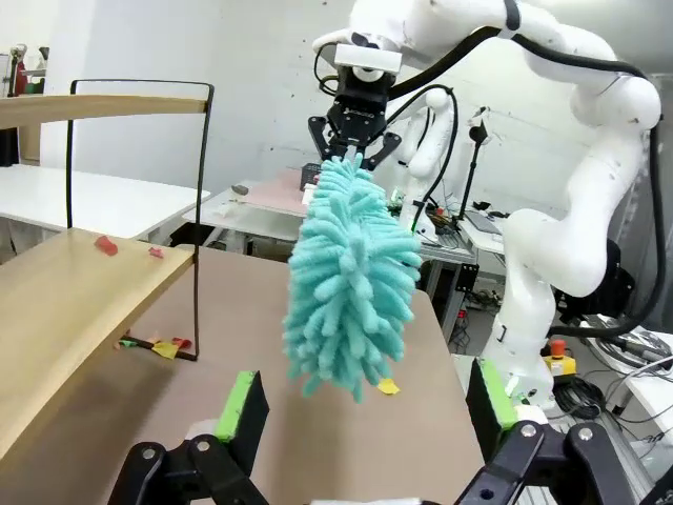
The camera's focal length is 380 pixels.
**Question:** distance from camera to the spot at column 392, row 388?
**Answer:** 52 centimeters.

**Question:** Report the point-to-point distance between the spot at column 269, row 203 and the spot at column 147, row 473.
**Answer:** 168 centimeters.

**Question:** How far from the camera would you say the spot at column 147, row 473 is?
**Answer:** 8 centimeters.

